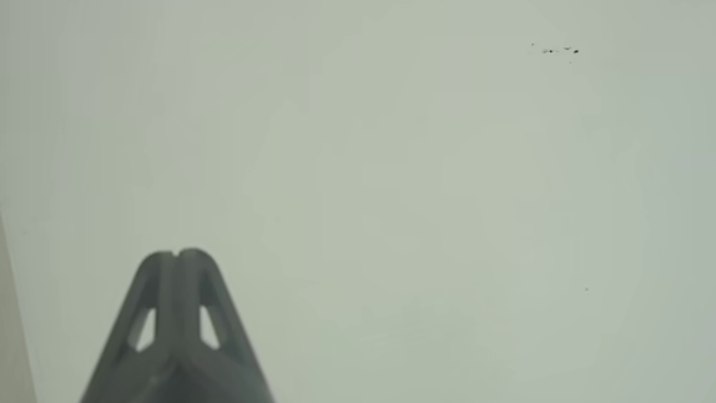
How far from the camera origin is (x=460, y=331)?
77.2 cm

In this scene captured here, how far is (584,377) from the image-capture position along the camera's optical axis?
83.2 cm

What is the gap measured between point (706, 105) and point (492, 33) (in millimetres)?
235

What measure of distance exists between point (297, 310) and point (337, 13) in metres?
0.36

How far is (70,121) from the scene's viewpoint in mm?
566

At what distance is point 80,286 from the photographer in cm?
67.2

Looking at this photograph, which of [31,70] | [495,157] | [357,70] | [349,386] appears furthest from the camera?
[349,386]

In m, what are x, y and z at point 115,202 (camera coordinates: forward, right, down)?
(0.625, -0.258, 0.000)

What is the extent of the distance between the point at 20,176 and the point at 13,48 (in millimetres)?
139

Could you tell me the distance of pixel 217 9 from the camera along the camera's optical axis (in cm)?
54.7

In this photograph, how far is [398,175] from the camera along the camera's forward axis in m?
0.68

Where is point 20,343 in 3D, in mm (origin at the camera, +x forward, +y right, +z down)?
(400, -242, 104)

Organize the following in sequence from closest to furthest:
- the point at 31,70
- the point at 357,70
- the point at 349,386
the point at 31,70, the point at 357,70, the point at 349,386

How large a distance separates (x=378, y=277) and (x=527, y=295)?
166 mm

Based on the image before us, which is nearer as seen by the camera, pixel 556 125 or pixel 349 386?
pixel 556 125

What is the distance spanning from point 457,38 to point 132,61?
0.30 meters

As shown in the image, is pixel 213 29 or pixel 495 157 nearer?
pixel 213 29

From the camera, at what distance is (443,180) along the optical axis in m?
0.70

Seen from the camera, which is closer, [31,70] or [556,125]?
[31,70]

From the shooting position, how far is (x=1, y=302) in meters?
0.36

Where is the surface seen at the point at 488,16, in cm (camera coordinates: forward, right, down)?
(61.4, 11.4, -16.9)

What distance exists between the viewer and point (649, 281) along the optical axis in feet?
2.54

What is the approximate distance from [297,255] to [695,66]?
0.43 metres
